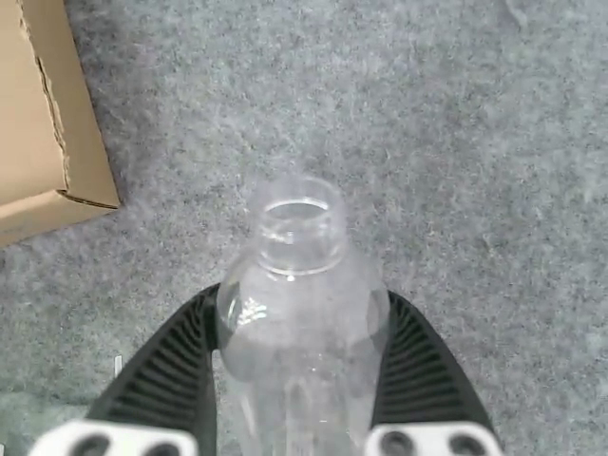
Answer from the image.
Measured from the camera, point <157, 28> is 22 centimetres away.
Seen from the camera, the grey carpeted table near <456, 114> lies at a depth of 22 centimetres.
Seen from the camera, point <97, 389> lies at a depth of 21 centimetres.
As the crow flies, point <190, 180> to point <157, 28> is 8 centimetres.
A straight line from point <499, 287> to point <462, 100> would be 10 centimetres long.
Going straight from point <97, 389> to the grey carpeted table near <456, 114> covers 23 centimetres.
